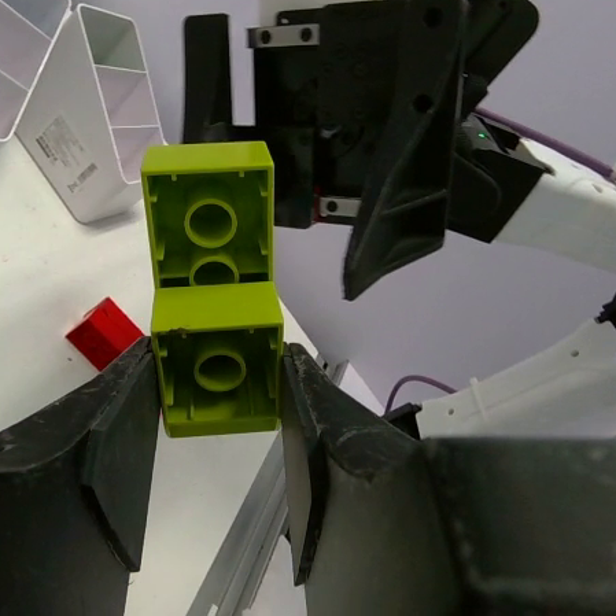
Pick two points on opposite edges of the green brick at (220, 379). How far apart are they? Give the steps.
True span ≈ 3.9 cm
Opposite edges: (214, 286), (224, 432)
Apparent span = √((224 - 214)² + (432 - 286)²) = 146 px
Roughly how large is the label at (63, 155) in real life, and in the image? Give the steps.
True span ≈ 6.4 cm
Opposite edges: (45, 128), (83, 184)
Apparent span = √((83 - 45)² + (184 - 128)²) = 68 px
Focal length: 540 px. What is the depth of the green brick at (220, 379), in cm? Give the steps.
Distance from the camera = focal length × true span / apparent span = 540 × 3.9 / 146 = 14.4 cm
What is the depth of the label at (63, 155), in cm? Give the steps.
Distance from the camera = focal length × true span / apparent span = 540 × 6.4 / 68 = 50.8 cm
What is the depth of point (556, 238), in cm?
35.4
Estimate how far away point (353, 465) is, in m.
0.064
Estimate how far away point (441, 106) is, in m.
0.218
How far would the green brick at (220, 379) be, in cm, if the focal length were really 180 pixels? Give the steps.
Distance from the camera = focal length × true span / apparent span = 180 × 3.9 / 146 = 4.8 cm
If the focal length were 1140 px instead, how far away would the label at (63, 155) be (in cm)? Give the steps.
Distance from the camera = focal length × true span / apparent span = 1140 × 6.4 / 68 = 107.3 cm
